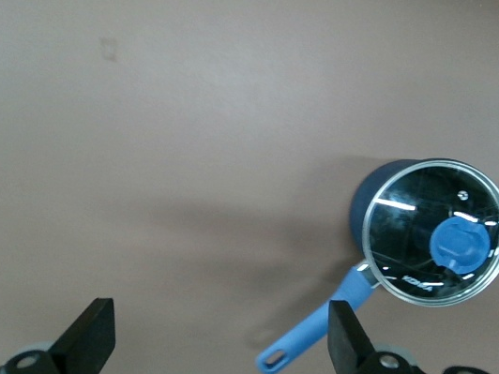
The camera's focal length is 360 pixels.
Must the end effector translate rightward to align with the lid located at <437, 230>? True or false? True
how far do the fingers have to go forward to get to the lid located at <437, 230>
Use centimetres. Roughly 19.8 centimetres
